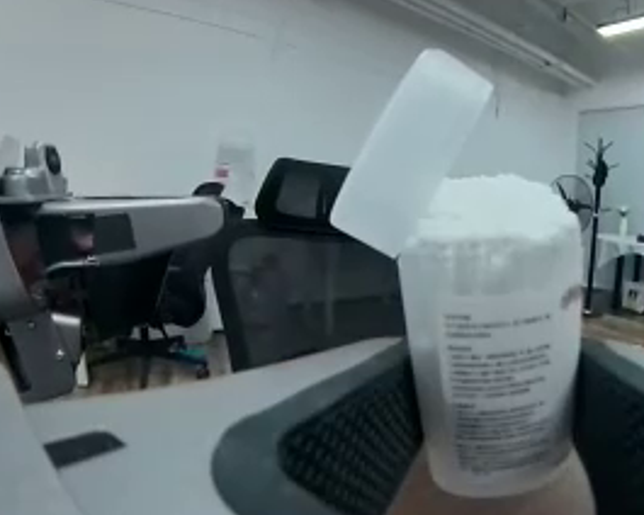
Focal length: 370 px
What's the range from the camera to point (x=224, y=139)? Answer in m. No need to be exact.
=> Roughly 2.72 metres
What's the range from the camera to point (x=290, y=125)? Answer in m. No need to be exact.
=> Roughly 2.82 metres
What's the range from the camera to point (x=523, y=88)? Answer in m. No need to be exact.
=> Roughly 3.47 metres
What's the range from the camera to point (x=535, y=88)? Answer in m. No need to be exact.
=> Roughly 3.52 metres
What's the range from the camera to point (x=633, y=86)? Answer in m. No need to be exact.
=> Roughly 2.77 metres
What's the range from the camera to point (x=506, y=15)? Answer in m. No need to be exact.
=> Roughly 2.93 metres
